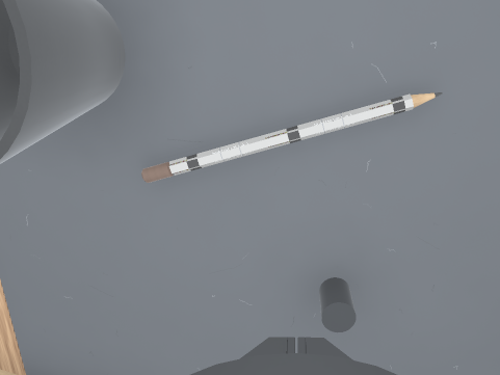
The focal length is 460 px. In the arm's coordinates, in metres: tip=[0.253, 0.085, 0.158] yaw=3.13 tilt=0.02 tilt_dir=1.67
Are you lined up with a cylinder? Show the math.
Cylinder: pixel (337, 305)
Spot straight below the gripper: (296, 233)
Offset right in the picture ≈ 0.019 m
Offset up in the picture ≈ -0.028 m
Picture right, in the arm's axes = (cos(yaw), sin(yaw)) = (cos(3.13), sin(3.13)) = (-1.000, 0.012)
Picture up, in the arm's axes = (-sin(yaw), cos(yaw)) = (-0.012, -1.000)
Move = offset right · picture right + offset up · picture up = 0.019 · (-1.000, 0.012) + (-0.028) · (-0.012, -1.000) = (-0.019, 0.028) m
Target = tip + move = (0.253, 0.085) + (-0.019, 0.028) = (0.234, 0.113) m
Distance to move = √((-0.019)² + 0.028²) = 0.034 m
Lined up (within 0.02 m)? 0.034 ≥ 0.02, so no
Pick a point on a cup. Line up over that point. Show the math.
Cup: pixel (51, 57)
Spot straight below the gripper: (296, 233)
Offset right in the picture ≈ -0.070 m
Offset up in the picture ≈ 0.087 m
Picture right, in the arm's axes = (cos(yaw), sin(yaw)) = (cos(3.13), sin(3.13)) = (-1.000, 0.012)
Picture up, in the arm's axes = (-sin(yaw), cos(yaw)) = (-0.012, -1.000)
Move = offset right · picture right + offset up · picture up = -0.070 · (-1.000, 0.012) + 0.087 · (-0.012, -1.000) = (0.069, -0.088) m
Target = tip + move = (0.253, 0.085) + (0.069, -0.088) = (0.322, -0.003) m
Distance to move = √(0.069² + (-0.088)²) = 0.112 m
Lined up before moving (within 0.02 m)? 0.112 ≥ 0.02, so no
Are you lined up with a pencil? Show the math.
Pencil: pixel (286, 136)
Spot straight below the gripper: (296, 233)
Offset right in the picture ≈ -0.006 m
Offset up in the picture ≈ 0.051 m
Picture right, in the arm's axes = (cos(yaw), sin(yaw)) = (cos(3.13), sin(3.13)) = (-1.000, 0.012)
Picture up, in the arm's axes = (-sin(yaw), cos(yaw)) = (-0.012, -1.000)
Move = offset right · picture right + offset up · picture up = -0.006 · (-1.000, 0.012) + 0.051 · (-0.012, -1.000) = (0.005, -0.051) m
Target = tip + move = (0.253, 0.085) + (0.005, -0.051) = (0.258, 0.034) m
Distance to move = √(0.005² + (-0.051)²) = 0.051 m
Lined up (within 0.02 m)? 0.051 ≥ 0.02, so no
